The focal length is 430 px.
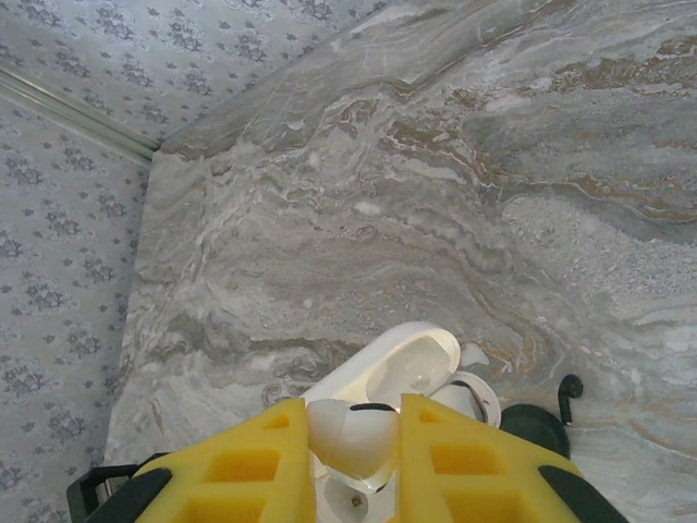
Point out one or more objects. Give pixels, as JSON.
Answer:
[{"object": "earbud", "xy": [351, 436]}, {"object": "open charging case", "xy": [381, 371]}]

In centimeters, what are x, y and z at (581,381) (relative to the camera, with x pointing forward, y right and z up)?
(27.8, 15.2, -8.0)

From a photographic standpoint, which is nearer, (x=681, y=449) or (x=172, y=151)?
(x=681, y=449)

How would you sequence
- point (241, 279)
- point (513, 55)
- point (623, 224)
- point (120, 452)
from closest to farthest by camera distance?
1. point (623, 224)
2. point (513, 55)
3. point (241, 279)
4. point (120, 452)

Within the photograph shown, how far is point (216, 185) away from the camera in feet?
1.954

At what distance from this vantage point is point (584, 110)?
0.329 metres

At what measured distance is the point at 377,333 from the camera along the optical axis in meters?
0.378

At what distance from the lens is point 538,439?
266 millimetres

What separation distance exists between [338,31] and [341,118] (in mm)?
144

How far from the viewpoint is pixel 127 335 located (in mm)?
619

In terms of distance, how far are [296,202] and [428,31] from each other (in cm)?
23.1

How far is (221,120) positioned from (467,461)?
0.654m

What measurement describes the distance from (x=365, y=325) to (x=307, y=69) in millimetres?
355

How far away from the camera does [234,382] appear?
0.463m

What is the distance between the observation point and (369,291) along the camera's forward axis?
39.6 cm

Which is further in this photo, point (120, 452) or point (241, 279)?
point (120, 452)

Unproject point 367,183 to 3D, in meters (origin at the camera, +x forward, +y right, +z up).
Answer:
(0.436, 0.017, 0.079)

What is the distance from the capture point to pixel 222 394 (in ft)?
1.537
